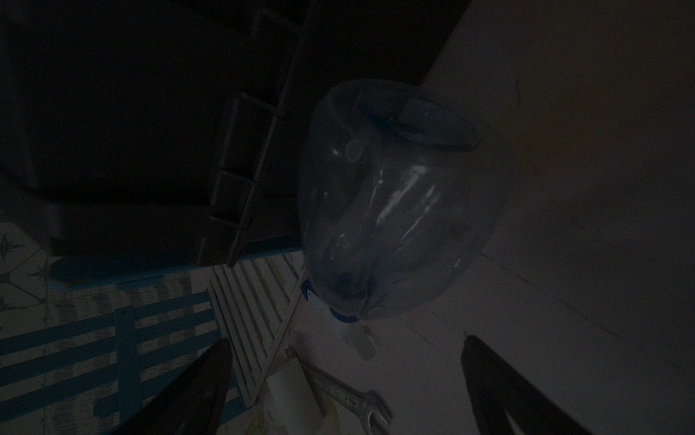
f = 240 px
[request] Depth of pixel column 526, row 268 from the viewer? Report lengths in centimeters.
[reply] approximately 12.4 centimetres
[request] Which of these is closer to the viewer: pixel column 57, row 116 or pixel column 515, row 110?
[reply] pixel column 57, row 116
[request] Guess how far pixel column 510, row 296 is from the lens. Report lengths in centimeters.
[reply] approximately 12.9 centimetres
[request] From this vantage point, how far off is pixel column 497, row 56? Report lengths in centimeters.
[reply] approximately 12.7 centimetres
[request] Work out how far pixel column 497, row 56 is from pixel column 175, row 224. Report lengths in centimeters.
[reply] approximately 17.8 centimetres
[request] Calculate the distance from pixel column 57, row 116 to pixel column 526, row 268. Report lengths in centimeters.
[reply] approximately 19.2 centimetres
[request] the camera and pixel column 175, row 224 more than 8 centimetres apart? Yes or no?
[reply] yes
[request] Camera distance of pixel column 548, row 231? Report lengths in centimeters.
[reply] approximately 11.7 centimetres
